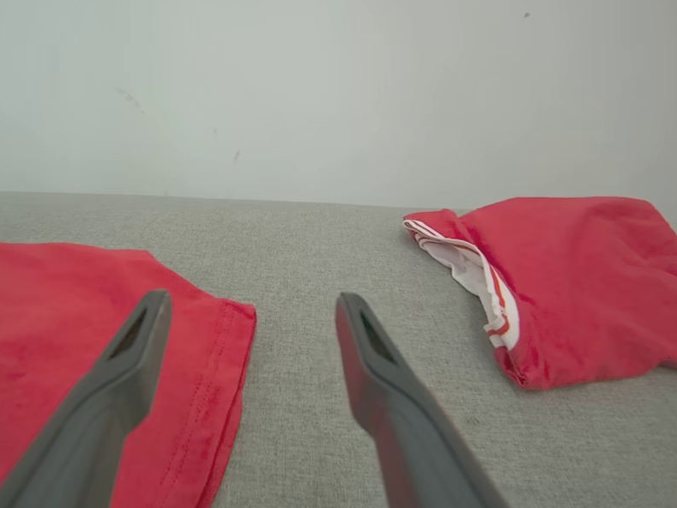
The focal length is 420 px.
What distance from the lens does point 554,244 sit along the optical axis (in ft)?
1.035

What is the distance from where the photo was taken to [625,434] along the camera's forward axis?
0.743ft

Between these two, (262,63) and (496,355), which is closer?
(496,355)

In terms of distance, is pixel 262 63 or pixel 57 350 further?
pixel 262 63

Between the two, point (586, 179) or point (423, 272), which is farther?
point (586, 179)

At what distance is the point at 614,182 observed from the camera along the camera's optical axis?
70.6 centimetres

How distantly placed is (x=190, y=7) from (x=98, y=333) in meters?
0.524

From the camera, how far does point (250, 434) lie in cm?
18.8

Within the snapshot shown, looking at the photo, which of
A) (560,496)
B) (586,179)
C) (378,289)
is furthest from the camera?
(586,179)

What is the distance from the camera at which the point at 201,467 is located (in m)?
0.163

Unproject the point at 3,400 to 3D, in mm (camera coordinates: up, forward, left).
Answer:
(-62, 150, 140)

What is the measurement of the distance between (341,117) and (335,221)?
277 millimetres

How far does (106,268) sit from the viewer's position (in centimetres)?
23.1

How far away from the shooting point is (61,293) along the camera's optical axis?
21.2 centimetres

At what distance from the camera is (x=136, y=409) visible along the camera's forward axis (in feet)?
0.249

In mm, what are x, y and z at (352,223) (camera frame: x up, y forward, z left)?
(29, 411, -10)

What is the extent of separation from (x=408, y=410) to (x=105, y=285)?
208mm

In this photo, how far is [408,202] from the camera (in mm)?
695

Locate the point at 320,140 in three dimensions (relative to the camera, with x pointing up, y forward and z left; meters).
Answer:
(0.170, 0.644, 0.031)

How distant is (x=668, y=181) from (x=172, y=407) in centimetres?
79.0

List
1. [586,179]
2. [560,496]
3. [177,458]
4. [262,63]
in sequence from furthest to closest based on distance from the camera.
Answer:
1. [586,179]
2. [262,63]
3. [560,496]
4. [177,458]

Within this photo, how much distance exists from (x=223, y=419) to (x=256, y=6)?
0.559m

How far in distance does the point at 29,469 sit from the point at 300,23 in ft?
2.047
